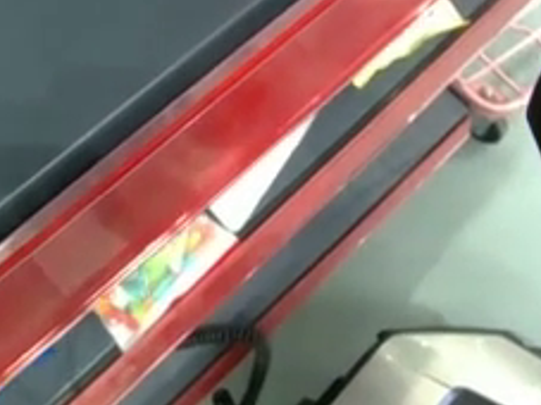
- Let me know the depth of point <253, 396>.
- 101.7 centimeters.
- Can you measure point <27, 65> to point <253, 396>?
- 84.6 centimeters.
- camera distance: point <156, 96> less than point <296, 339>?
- Yes.
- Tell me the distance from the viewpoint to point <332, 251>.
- 111.0 centimeters.
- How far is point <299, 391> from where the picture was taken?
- 115.0 centimeters.
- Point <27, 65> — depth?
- 22.2 centimeters.
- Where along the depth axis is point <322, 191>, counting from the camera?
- 69.9 centimeters.
